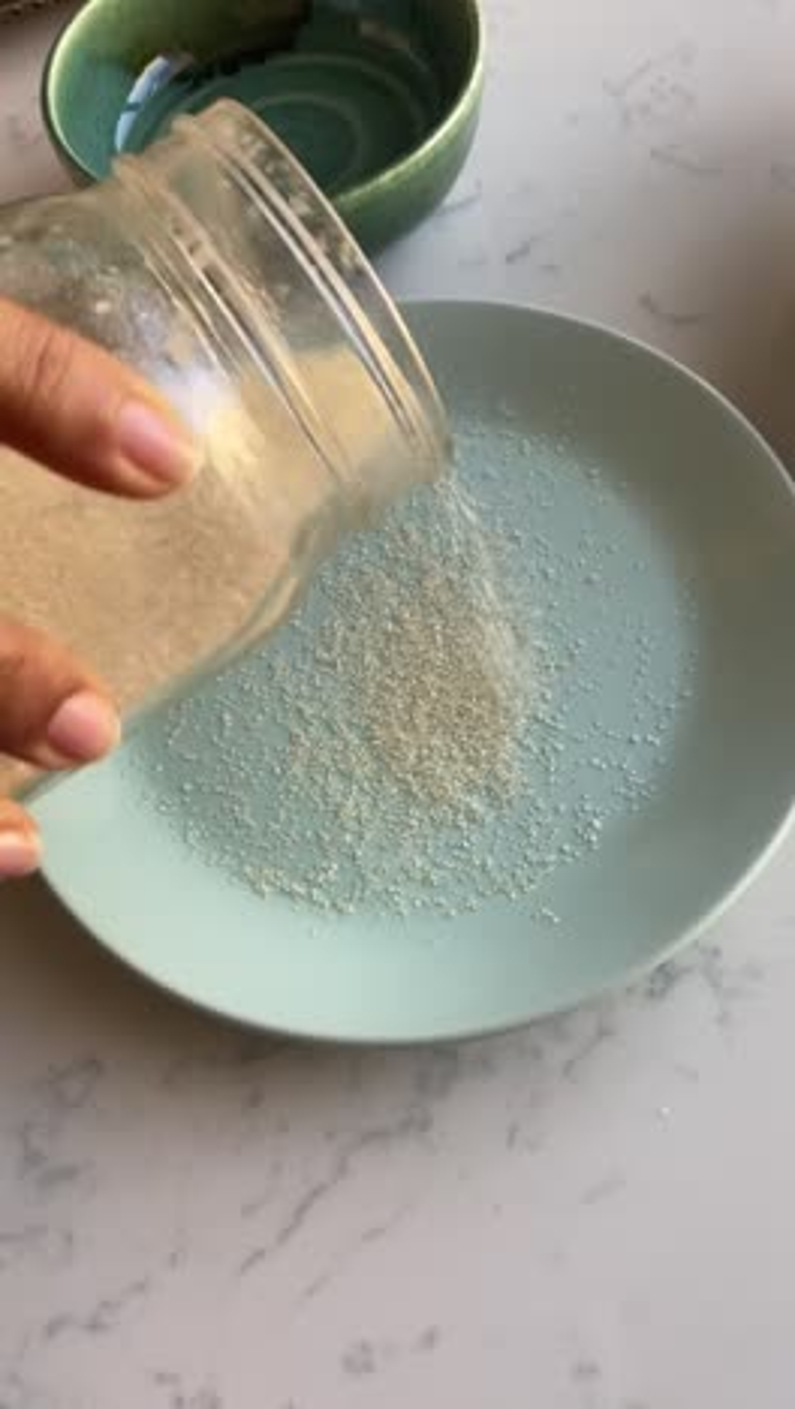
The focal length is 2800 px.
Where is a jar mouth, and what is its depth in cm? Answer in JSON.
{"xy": [314, 266], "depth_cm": 49.2}
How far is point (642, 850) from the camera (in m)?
0.558
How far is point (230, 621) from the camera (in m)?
0.515
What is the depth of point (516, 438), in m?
0.636
